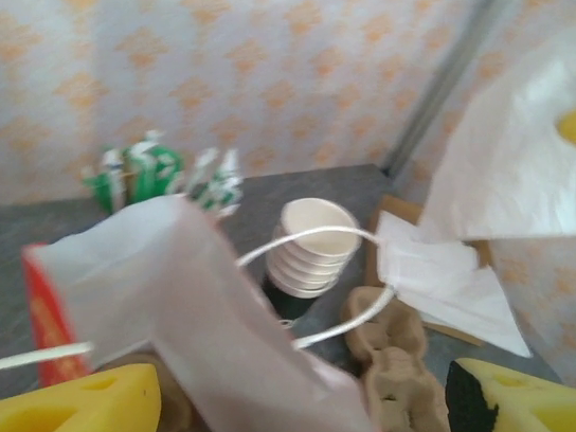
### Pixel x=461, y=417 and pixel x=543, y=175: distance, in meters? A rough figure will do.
0.33

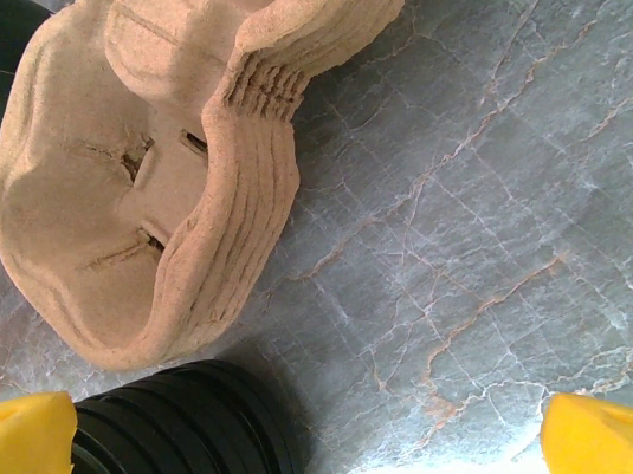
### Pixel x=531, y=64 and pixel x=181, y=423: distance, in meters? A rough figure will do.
0.16

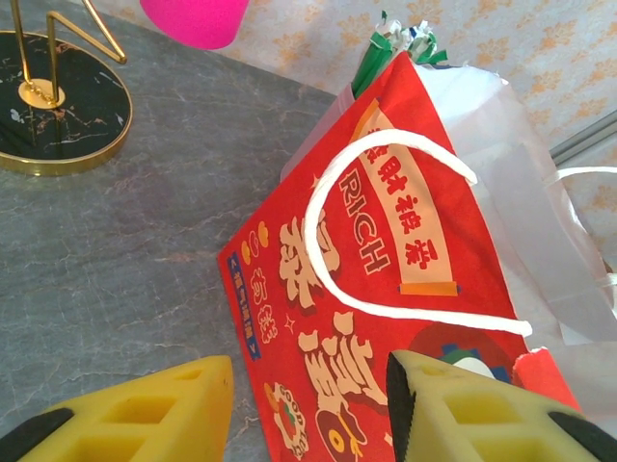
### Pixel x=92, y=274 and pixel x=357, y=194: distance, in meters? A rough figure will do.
0.25

